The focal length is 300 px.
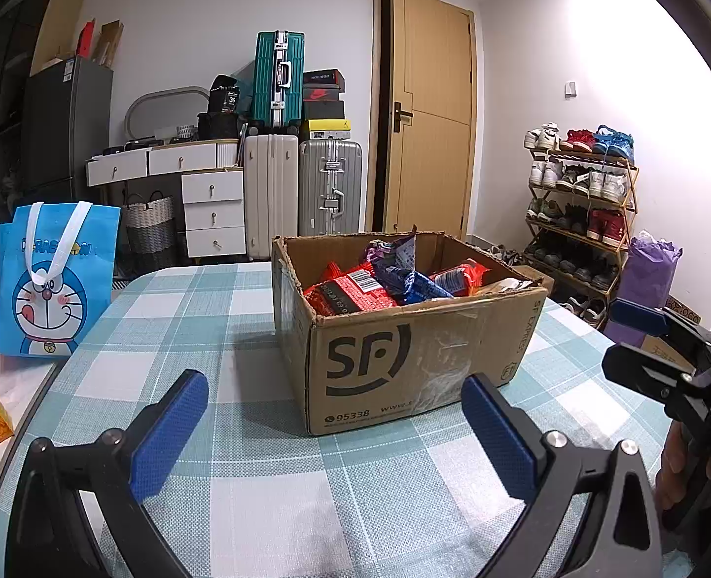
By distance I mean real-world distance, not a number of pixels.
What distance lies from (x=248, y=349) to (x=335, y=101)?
1.710 metres

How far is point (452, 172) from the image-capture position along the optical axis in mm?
2248

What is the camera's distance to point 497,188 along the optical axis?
2.171 m

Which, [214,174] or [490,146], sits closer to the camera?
[214,174]

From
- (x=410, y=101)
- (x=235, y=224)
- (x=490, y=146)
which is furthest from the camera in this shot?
(x=490, y=146)

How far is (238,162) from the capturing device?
1.463 meters

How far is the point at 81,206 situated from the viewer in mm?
300

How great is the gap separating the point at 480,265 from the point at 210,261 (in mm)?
1687

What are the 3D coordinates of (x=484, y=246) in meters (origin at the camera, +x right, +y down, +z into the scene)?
(1.076, -0.347, 2.338)

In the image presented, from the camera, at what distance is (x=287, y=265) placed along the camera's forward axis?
221 mm

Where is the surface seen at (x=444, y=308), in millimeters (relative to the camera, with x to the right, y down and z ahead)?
(55, 12, 180)

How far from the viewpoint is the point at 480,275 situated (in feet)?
0.803

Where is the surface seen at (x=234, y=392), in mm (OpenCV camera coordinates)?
(-101, 89, 233)

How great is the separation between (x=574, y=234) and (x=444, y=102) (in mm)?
1399

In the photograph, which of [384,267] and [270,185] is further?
[270,185]

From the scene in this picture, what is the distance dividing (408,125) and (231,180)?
1271 mm

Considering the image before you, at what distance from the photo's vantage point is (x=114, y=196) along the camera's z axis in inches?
57.72

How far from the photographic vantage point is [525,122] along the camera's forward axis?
1703 mm

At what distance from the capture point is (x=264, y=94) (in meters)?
1.334

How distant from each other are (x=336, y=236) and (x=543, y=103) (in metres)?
2.133

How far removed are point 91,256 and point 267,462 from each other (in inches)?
15.98

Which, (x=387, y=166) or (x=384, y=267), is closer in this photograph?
(x=384, y=267)

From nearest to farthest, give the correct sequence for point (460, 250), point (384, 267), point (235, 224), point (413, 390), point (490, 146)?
point (413, 390) < point (384, 267) < point (460, 250) < point (235, 224) < point (490, 146)
